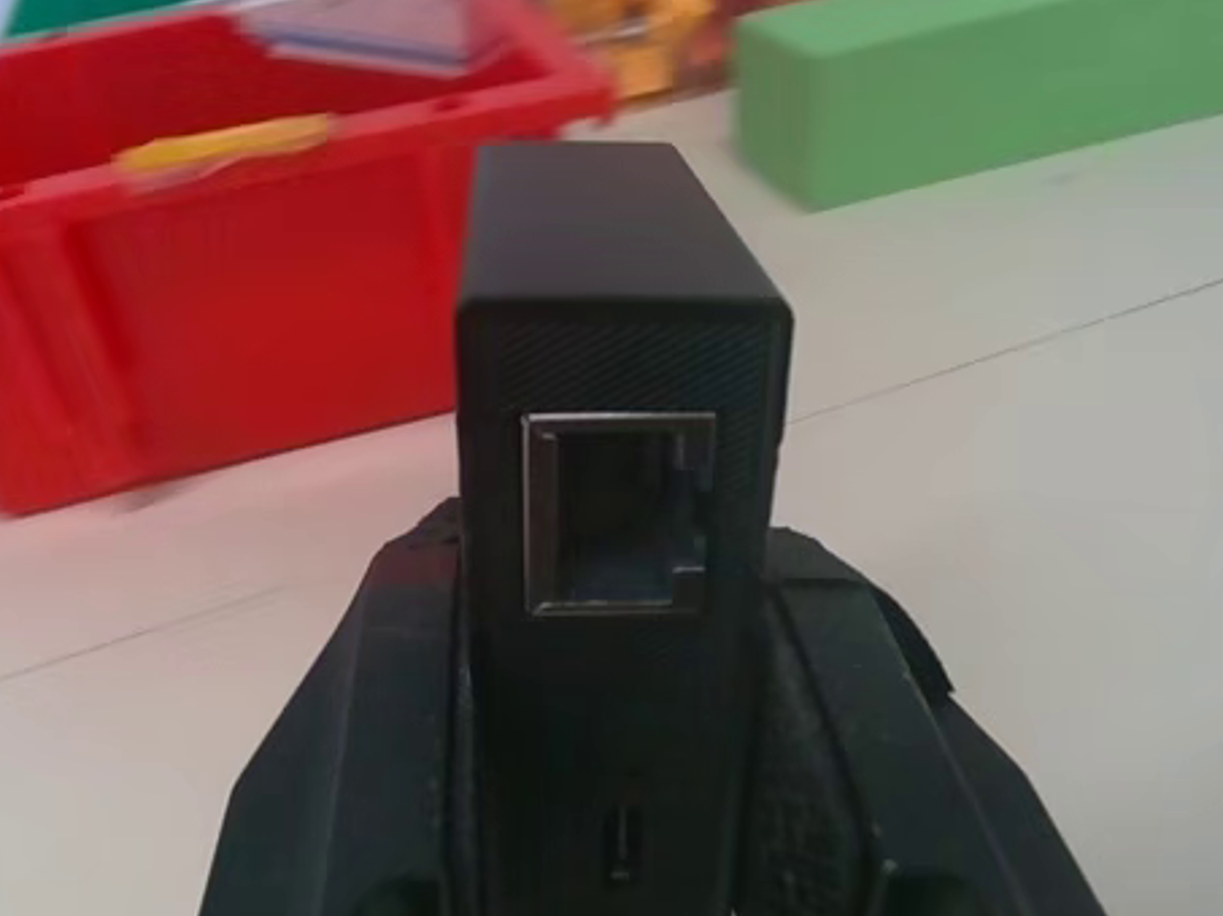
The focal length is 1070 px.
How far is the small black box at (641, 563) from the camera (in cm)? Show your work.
Actual size ≈ 1.9 cm
Opposite edges: (465, 563), (762, 563)
Apparent size = 762 - 465 = 297 px
Depth = focal length × actual size / apparent size = 1070 × 1.9 / 297 = 6.8 cm
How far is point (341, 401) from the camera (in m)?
0.28
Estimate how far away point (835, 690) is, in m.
0.07
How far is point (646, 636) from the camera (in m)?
0.07
